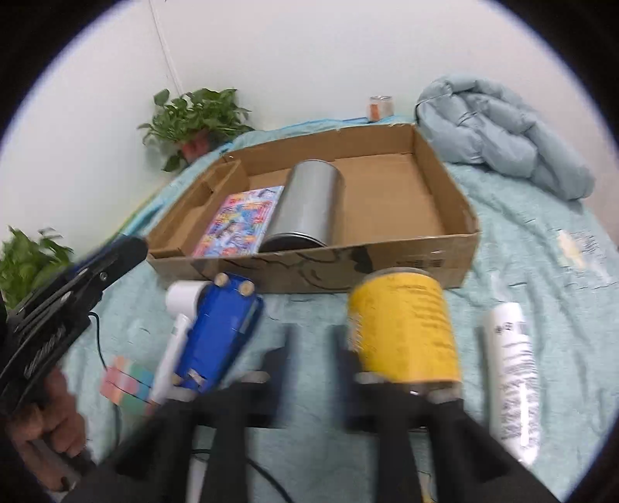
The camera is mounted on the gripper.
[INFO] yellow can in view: yes
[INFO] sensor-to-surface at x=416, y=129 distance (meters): 0.361
